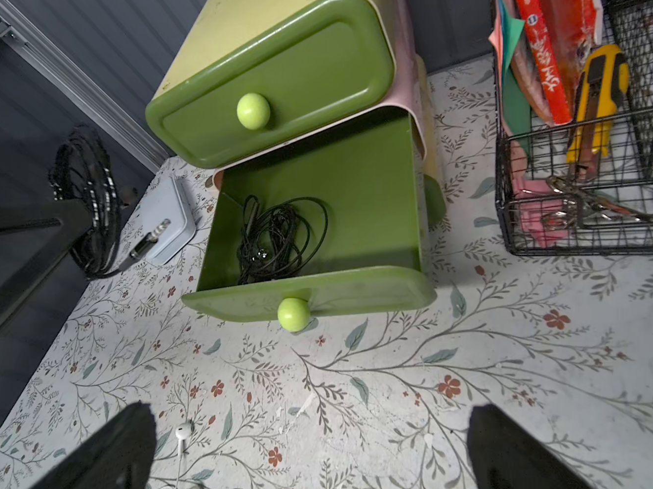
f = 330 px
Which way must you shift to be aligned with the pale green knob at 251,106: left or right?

left

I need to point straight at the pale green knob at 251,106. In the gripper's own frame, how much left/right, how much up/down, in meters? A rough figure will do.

left: 0.05 m, up: 0.06 m

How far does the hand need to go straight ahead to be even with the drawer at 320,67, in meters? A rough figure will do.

~0.18 m

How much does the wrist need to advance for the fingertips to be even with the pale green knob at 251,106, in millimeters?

~186 mm

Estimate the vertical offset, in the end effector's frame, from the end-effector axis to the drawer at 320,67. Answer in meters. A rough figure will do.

up: 0.08 m

